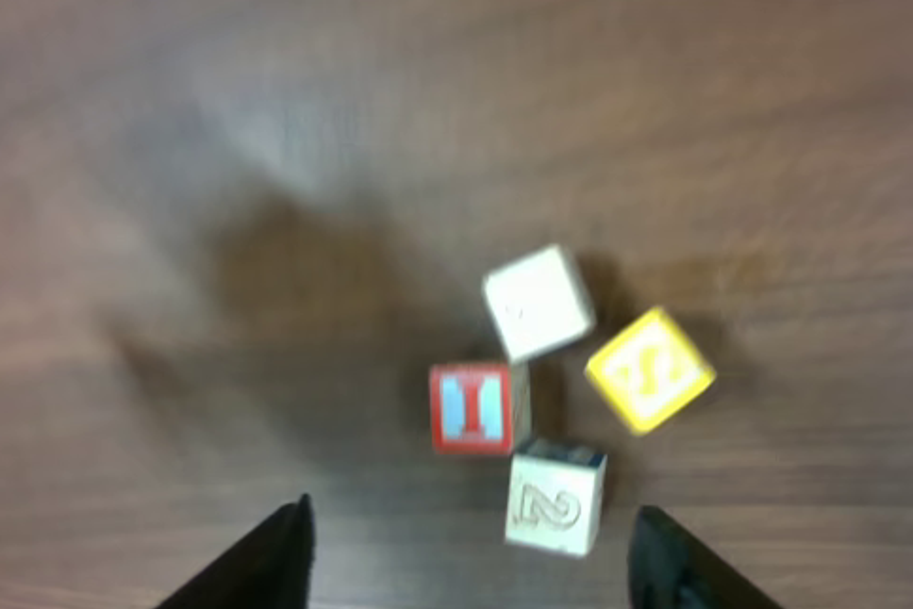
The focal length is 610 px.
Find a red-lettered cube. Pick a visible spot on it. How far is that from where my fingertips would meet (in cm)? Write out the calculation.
Where the fingertips would meet: at (470, 534), depth ~ 9.5 cm
Red-lettered cube: at (480, 389), depth ~ 21.5 cm
Ahead = object depth - fingertip depth = 21.5 - 9.5 = 12.0 cm
Right of the fingertips ~ 0.3 cm
Down from the fingertips ~ -0.7 cm
Total distance = sqrt(ahead**2 + right**2 + down**2) = sqrt(12.0**2 + 0.3**2 + (-0.7)**2) = 12.0 cm
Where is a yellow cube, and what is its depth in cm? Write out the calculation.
Location: (651, 374)
Opposite edges: (611, 403), (688, 339)
Size in pixels = sqrt((688 - 611)**2 + (403 - 339)**2) = 100 px
Physical size ~ 3.2 cm
Distance = focal length * physical size / size in pixels = 610 * 3.2 / 100 = 19.5 cm
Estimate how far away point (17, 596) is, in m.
0.337
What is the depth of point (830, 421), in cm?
20.6
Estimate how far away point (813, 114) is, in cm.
20.6
